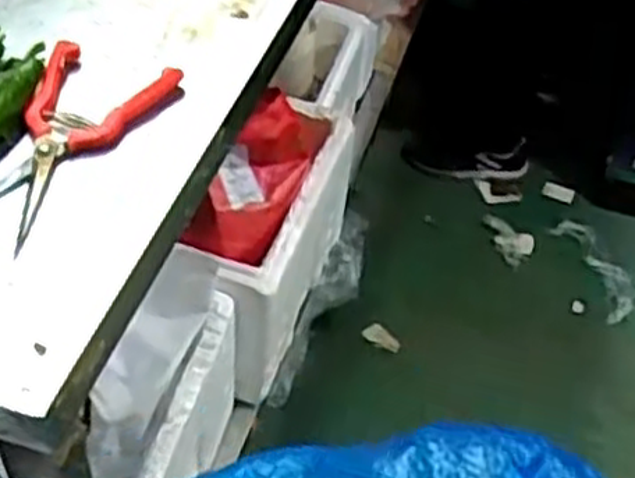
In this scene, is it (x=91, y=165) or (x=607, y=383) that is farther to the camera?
(x=607, y=383)

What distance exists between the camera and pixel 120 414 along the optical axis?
40.40 inches

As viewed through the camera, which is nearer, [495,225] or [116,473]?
[116,473]

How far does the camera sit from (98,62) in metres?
0.794

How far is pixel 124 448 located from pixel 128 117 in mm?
467

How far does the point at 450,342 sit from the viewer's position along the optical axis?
1645mm

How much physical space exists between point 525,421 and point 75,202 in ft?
3.680

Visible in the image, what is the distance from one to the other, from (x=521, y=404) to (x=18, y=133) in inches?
44.08

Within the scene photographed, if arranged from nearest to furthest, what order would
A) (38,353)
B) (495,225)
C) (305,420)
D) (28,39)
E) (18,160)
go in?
(38,353), (18,160), (28,39), (305,420), (495,225)

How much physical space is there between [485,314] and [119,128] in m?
1.085

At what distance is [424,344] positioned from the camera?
1.636 m

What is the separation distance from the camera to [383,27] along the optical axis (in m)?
1.681

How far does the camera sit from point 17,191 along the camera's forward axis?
672 millimetres

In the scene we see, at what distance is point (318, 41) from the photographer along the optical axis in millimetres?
1520

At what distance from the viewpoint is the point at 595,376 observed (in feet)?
5.329

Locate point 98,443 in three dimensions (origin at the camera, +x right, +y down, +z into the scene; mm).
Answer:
(-239, 223, 1045)

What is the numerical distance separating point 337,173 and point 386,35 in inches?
19.57

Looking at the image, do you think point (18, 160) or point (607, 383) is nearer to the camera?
point (18, 160)

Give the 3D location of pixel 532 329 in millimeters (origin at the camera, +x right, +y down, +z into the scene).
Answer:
(376, 158, 1667)

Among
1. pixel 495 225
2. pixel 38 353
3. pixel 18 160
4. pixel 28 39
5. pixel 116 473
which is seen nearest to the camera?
pixel 38 353

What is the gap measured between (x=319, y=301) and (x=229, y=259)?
1.579ft

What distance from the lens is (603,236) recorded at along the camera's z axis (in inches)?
70.60

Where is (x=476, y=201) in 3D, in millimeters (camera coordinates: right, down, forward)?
(310, -73, 1855)
